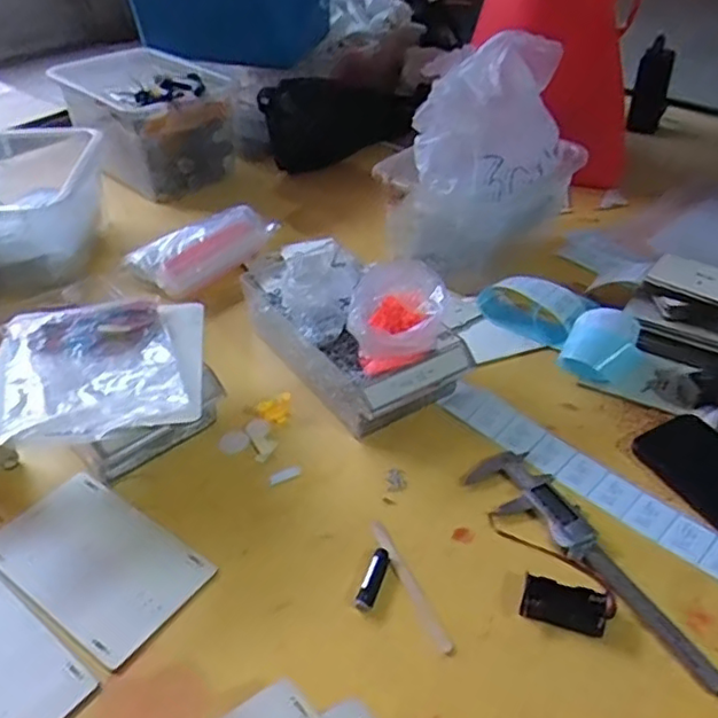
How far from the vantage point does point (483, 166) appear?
0.789 metres

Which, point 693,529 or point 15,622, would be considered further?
point 693,529

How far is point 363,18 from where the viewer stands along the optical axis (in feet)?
4.395

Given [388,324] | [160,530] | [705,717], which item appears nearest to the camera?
[705,717]

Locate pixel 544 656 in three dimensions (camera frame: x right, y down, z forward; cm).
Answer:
(12.8, 20.6, 48.1)

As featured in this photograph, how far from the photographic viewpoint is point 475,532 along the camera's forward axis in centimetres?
55.7

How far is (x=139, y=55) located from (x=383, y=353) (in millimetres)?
811

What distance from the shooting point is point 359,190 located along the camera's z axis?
116.2 cm

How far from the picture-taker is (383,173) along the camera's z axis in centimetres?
82.0

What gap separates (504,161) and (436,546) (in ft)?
1.496

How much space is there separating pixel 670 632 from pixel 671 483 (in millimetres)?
149

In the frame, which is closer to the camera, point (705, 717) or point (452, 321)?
point (705, 717)

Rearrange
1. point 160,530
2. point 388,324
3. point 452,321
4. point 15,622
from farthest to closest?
point 452,321 → point 388,324 → point 160,530 → point 15,622

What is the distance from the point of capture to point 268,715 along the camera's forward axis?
1.213ft

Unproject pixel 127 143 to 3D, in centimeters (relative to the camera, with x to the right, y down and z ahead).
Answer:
(-33.6, -31.3, 101.1)

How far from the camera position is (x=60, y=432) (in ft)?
1.747

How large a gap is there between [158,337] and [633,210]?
0.726m

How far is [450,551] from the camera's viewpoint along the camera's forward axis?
54.6 centimetres

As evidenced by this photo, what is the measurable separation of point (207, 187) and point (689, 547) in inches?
33.52

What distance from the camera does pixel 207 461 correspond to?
2.053ft

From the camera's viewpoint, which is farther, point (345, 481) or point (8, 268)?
point (8, 268)

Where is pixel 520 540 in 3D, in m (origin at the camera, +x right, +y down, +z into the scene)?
(0.129, 0.146, 0.557)

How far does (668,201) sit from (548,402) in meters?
0.487
